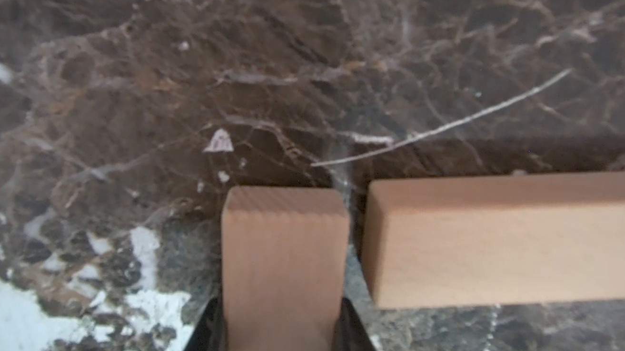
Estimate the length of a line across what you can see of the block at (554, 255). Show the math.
Real span ≈ 3.2 cm
Opposite edges: (551, 174), (556, 301)
Span in pixels = √((556 − 551)² + (301 − 174)²) = 127 px
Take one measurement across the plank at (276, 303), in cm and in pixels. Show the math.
Real span ≈ 2.9 cm
Opposite edges: (223, 303), (340, 303)
Span in pixels = 340 − 223 = 117 px
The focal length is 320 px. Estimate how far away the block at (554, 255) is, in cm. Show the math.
Depth = focal length × real span ÷ span in pixels = 320 × 3.2 ÷ 127 = 8.1 cm
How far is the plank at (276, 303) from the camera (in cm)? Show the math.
Depth = focal length × real span ÷ span in pixels = 320 × 2.9 ÷ 117 = 7.9 cm
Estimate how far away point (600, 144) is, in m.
0.085
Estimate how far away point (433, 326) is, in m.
0.107
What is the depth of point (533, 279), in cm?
8.2
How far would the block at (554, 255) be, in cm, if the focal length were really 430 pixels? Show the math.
Depth = focal length × real span ÷ span in pixels = 430 × 3.2 ÷ 127 = 10.8 cm
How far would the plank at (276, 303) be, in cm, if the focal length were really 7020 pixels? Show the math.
Depth = focal length × real span ÷ span in pixels = 7020 × 2.9 ÷ 117 = 174.0 cm
